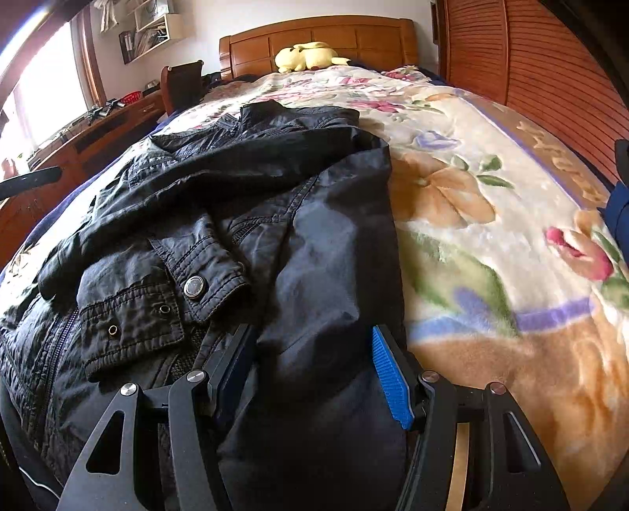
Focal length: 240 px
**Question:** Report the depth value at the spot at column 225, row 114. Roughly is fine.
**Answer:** Around 47 cm.

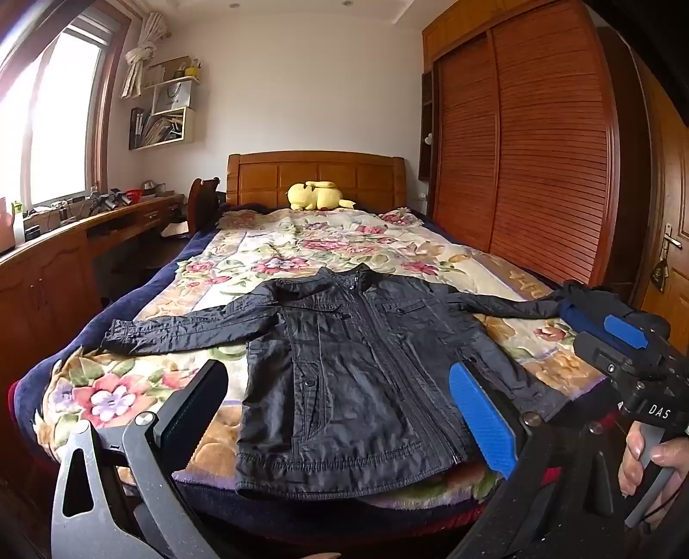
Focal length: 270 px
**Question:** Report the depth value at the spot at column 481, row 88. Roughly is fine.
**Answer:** Around 102 cm.

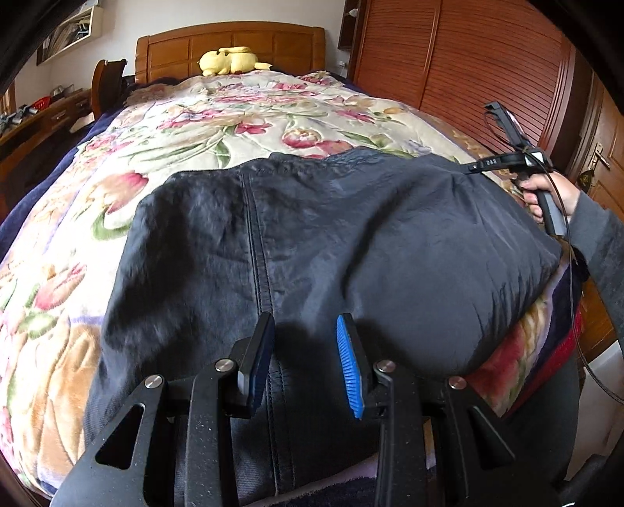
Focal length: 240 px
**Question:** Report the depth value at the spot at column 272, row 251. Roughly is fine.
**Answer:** Around 17 cm.

